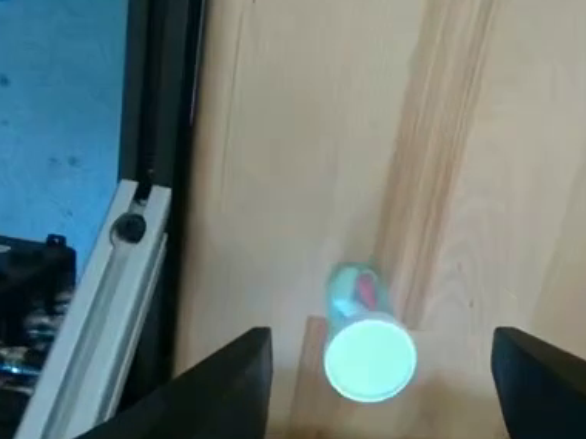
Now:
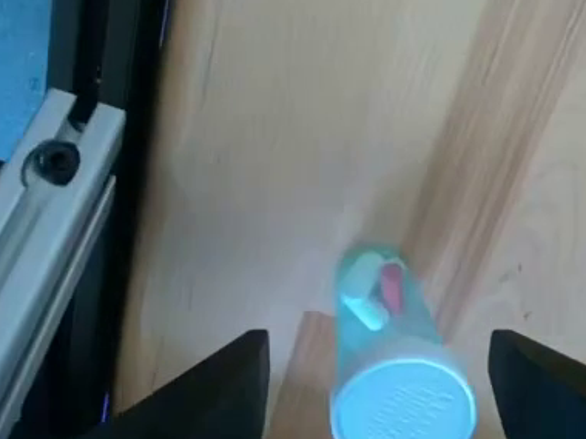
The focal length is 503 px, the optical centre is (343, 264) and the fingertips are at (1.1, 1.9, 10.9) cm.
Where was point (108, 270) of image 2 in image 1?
[164, 301]
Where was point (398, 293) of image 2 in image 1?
[372, 293]
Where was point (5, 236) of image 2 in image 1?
[103, 283]
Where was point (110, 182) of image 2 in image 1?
[164, 238]
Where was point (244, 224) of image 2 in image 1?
[257, 257]
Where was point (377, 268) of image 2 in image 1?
[354, 278]
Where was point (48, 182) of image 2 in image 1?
[126, 242]
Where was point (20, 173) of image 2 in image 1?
[109, 237]
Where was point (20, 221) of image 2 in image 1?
[111, 270]
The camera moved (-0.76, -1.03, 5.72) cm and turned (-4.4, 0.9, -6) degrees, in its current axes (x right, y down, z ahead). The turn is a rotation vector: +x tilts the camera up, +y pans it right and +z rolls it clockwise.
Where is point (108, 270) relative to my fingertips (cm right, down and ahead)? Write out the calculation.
Same point in image 1: (164, 301)
Lens distortion: small
Without the rotation = (164, 301) rotated by (4.4, -0.9, 6) degrees = (154, 243)
Shift in x = 154 − 108 = 46 px
Pixels from centre = 154 − 343 = -189 px
Depth = (focal length × move right − pixels from centre × move ahead) / shift = (503 × (-0.76) − (-189) × 5.72) / 46 = (-382.28 − (-1081.08)) / 46 = 698.8 / 46 = 15.2 cm
Right of the camera = (x − centre x) × depth / focal length = (108 − 343) × 15.2 / 503 = -7.1 cm
Down from the camera = (y − centre y) × depth / focal length = (270 − 264) × 15.2 / 503 = 0.2 cm
Offset = (right, down, depth) − fingertips = (-7.1, 0.2, 15.2) − (1.1, 1.9, 10.9) = (-8.2, -1.7, 4.3) cm
Between the fingers? no
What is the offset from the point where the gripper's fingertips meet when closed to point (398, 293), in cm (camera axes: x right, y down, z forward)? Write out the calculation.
Same point in image 1: (372, 293)
Lens distortion: small
Without the rotation = (372, 293) rotated by (4.4, -0.9, 6) degrees = (363, 257)
Shift in y = 257 − 293 = -36 px
Pixels from centre = 257 − 264 = -7 px
Depth = (focal length × move down − pixels from centre × move ahead) / shift = (503 × (-1.03) − (-7) × 5.72) / (-36) = (-518.09 − (-40.04)) / (-36) = -478.05 / (-36) = 13.3 cm
Right of the camera = (x − centre x) × depth / focal length = (398 − 343) × 13.3 / 503 = 1.5 cm
Down from the camera = (y − centre y) × depth / focal length = (293 − 264) × 13.3 / 503 = 0.8 cm
Offset = (right, down, depth) − fingertips = (1.5, 0.8, 13.3) − (1.1, 1.9, 10.9) = (0.4, -1.1, 2.4) cm
Between the fingers? no
